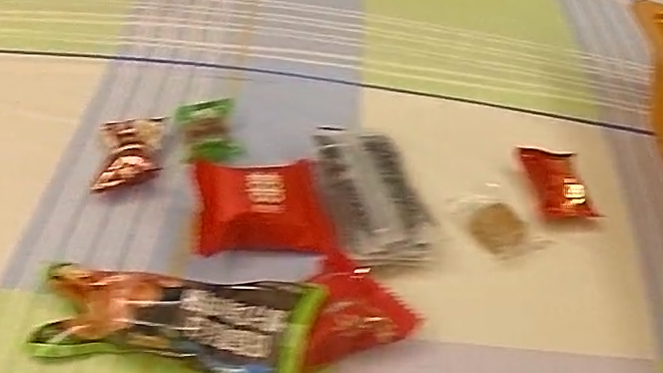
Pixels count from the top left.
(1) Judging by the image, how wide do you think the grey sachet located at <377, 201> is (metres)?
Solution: Around 0.041 m.
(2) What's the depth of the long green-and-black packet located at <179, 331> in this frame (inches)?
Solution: Around 10.4 in.
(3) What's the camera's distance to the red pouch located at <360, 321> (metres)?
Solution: Around 0.286 m.
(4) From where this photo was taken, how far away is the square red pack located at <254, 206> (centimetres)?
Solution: Around 31.3 cm.
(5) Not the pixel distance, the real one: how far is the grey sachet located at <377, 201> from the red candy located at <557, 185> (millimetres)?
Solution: Around 99 mm.
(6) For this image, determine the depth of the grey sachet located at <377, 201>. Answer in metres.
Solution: Around 0.332 m.
